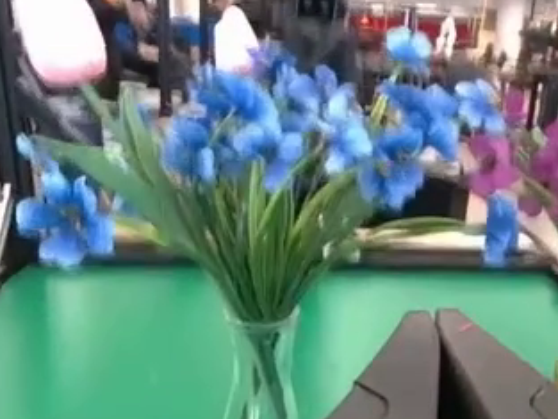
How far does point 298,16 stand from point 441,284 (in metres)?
0.386

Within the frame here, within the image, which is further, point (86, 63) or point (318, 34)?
point (318, 34)

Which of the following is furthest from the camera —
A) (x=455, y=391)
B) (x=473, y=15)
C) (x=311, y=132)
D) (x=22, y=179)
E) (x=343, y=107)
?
(x=473, y=15)

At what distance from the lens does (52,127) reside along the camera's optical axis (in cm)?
76.1

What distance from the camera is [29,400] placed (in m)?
0.513

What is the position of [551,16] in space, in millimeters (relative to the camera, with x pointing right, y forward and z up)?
(2268, 4588, 1611)

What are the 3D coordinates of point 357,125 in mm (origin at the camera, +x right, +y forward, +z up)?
(35, 251, 36)

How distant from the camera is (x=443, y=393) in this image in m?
0.083

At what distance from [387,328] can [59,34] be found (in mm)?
476

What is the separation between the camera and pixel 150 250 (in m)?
0.811

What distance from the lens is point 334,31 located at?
596 mm

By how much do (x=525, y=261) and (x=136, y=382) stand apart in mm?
557

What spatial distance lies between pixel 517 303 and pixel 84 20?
609 mm

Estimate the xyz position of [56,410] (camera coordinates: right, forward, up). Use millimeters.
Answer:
(-181, 498, -167)

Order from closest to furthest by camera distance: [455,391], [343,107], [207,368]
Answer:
[455,391] < [343,107] < [207,368]

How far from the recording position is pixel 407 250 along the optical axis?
0.836 m

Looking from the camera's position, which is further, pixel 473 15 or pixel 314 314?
pixel 473 15

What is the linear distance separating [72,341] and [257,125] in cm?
41.7

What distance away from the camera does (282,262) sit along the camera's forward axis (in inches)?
12.55

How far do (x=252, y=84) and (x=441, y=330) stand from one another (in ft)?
0.717

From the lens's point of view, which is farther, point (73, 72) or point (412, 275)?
point (412, 275)

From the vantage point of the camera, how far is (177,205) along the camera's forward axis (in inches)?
12.42

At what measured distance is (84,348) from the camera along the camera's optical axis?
0.598 metres
